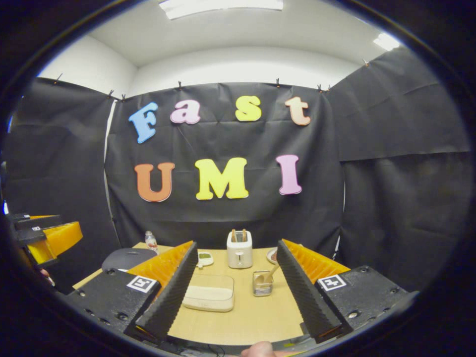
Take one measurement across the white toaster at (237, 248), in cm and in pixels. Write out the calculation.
True size ≈ 12.2 cm
Edge pixels: (226, 248), (252, 248)
Size in pixels = 252 - 226 = 26 px
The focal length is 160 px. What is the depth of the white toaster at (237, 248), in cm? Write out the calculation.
Depth = focal length × true size / size in pixels = 160 × 12.2 / 26 = 75.1 cm
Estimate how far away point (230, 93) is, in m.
1.136
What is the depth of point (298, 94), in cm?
117.3
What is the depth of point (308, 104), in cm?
115.8
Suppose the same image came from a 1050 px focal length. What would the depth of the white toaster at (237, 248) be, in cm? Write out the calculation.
Depth = focal length × true size / size in pixels = 1050 × 12.2 / 26 = 492.7 cm
